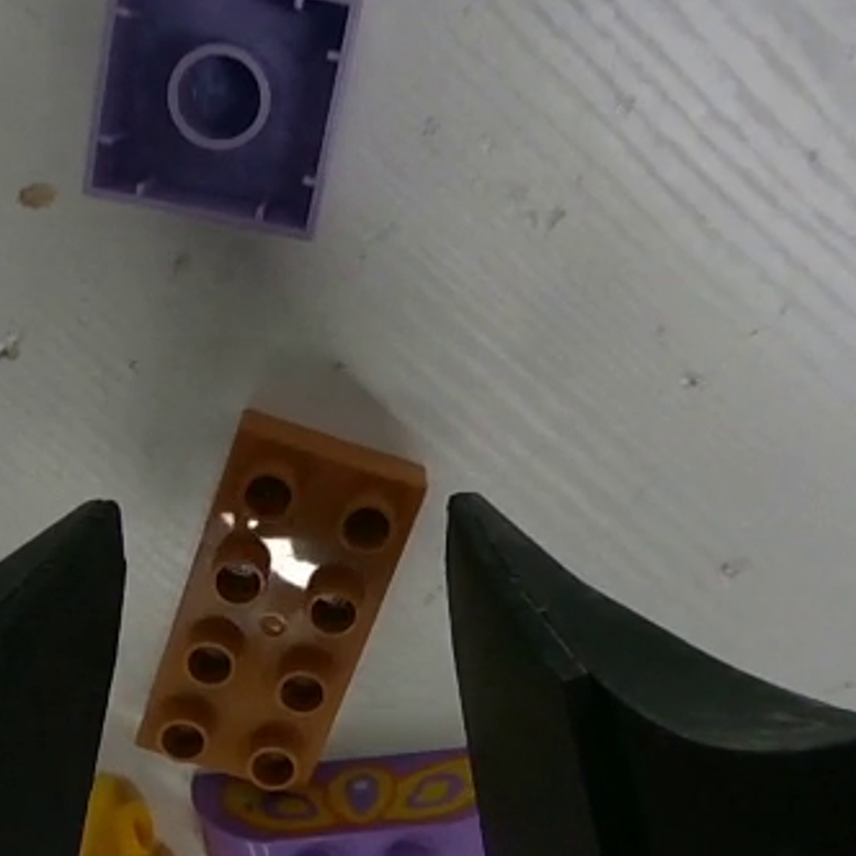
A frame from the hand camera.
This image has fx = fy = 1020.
How much is the width of the brown lego? Answer: 3.0 cm
What's the distance to the brown lego from the camera position? Answer: 16.1 cm
